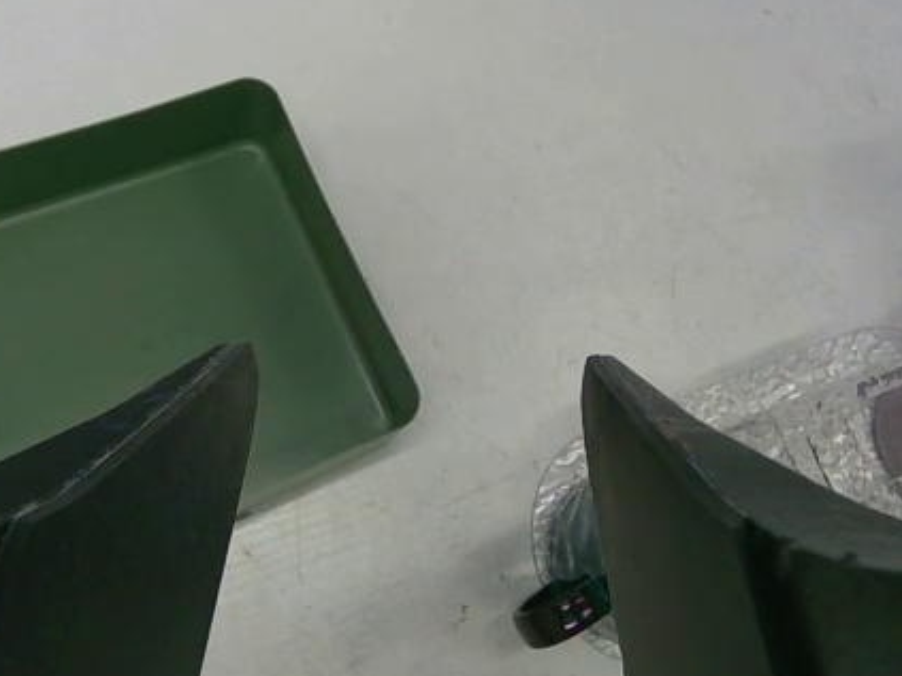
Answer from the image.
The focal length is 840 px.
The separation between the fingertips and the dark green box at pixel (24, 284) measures 31.6 cm.
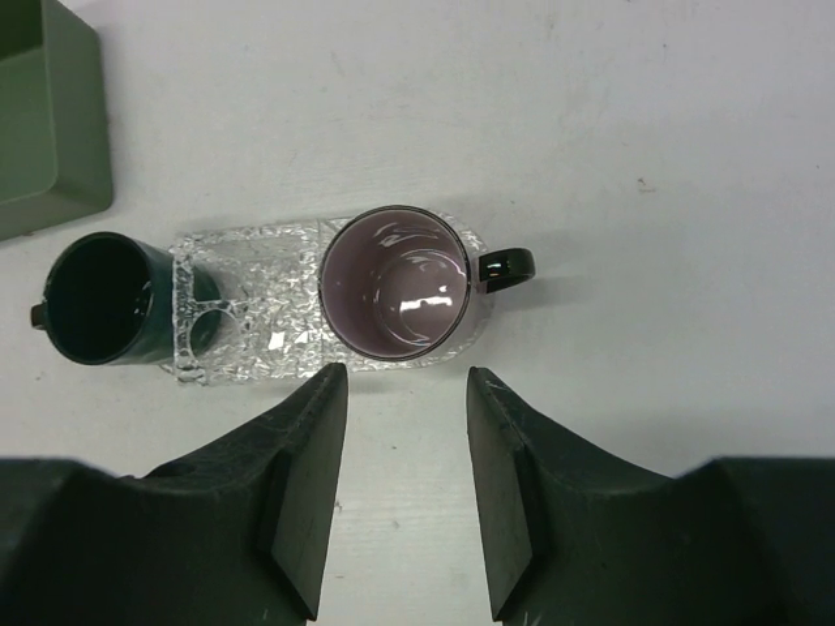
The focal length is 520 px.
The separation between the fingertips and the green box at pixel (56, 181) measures 38.2 cm.
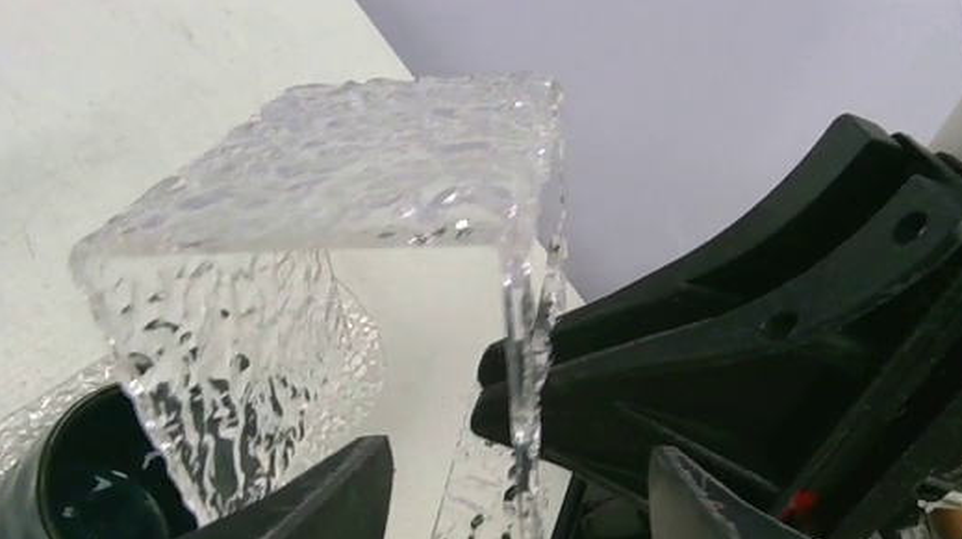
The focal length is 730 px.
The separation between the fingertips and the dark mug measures 25.7 cm.
